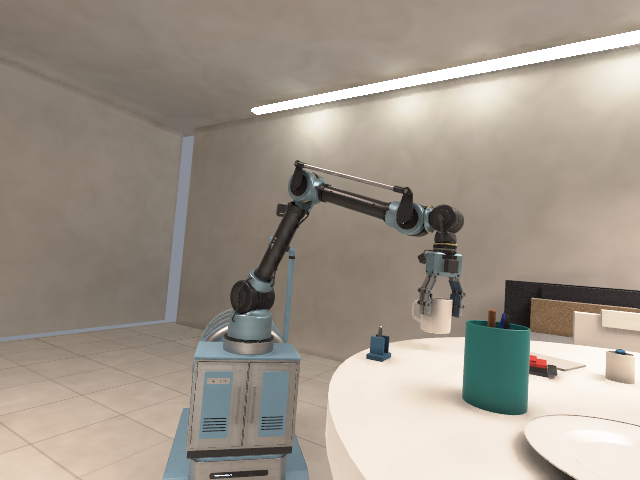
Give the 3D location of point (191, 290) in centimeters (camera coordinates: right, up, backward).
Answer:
(-170.8, -67.1, -491.3)

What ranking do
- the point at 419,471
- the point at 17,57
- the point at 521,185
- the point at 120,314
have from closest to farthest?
the point at 419,471 → the point at 521,185 → the point at 17,57 → the point at 120,314

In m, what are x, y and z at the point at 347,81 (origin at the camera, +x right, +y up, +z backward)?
(0.263, 1.518, -3.539)

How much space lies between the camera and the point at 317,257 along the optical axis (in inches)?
155.46

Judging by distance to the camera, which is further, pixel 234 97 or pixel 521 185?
pixel 234 97

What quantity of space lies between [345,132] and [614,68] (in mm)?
2251

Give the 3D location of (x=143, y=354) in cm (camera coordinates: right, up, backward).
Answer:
(-164.2, -106.5, -343.8)

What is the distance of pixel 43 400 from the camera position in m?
2.278

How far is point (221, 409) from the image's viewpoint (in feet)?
4.436

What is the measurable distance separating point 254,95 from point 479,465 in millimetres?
4113

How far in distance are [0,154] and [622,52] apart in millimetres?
5463

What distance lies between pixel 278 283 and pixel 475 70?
280.9 cm

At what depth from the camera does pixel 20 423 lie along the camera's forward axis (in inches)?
77.61

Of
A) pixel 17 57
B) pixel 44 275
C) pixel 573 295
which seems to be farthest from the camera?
pixel 44 275

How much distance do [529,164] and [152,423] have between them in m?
3.242

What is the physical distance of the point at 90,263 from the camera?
4.357 metres

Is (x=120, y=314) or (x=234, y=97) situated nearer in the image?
(x=234, y=97)

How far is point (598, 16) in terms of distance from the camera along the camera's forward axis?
242.7cm

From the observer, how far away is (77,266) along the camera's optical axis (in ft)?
13.901

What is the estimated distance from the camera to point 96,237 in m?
4.406

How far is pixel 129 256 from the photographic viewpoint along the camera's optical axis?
476.5cm

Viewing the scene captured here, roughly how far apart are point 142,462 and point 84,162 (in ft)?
12.228

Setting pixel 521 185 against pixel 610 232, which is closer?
pixel 610 232
